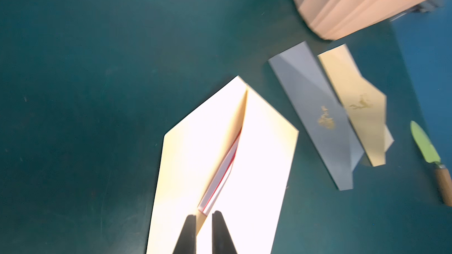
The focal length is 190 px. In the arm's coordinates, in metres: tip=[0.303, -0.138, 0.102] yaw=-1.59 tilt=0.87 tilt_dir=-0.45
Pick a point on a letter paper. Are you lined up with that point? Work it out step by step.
Letter paper: at (222, 178)
Going straight down, the gripper lands at: (160, 194)
Error right in the picture ≈ 0.065 m
Error up in the picture ≈ 0.011 m
Picture right, in the arm's axes = (cos(yaw), sin(yaw)) = (cos(-1.59), sin(-1.59)) = (-0.019, -1.000)
Picture up, in the arm's axes = (-sin(yaw), cos(yaw)) = (1.000, -0.019)
Move = error right * picture right + error up * picture up = 0.065 * (-0.019, -1.000) + 0.011 * (1.000, -0.019) = (0.010, -0.065) m
New position = tip + move = (0.303, -0.138) + (0.010, -0.065) = (0.313, -0.203) m
Distance to move = sqrt(0.010^2 + (-0.065)^2) = 0.066 m
Lined up (within 0.02 m)? 0.066 >= 0.02, so no
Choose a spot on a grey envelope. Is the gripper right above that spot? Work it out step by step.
Grey envelope: at (314, 115)
Going straight down, the gripper lands at: (160, 194)
Error right in the picture ≈ 0.227 m
Error up in the picture ≈ 0.093 m
Picture right, in the arm's axes = (cos(yaw), sin(yaw)) = (cos(-1.59), sin(-1.59)) = (-0.019, -1.000)
Picture up, in the arm's axes = (-sin(yaw), cos(yaw)) = (1.000, -0.019)
Move = error right * picture right + error up * picture up = 0.227 * (-0.019, -1.000) + 0.093 * (1.000, -0.019) = (0.089, -0.229) m
New position = tip + move = (0.303, -0.138) + (0.089, -0.229) = (0.392, -0.367) m
Distance to move = sqrt(0.089^2 + (-0.229)^2) = 0.246 m
Lined up (within 0.02 m)? 0.246 >= 0.02, so no
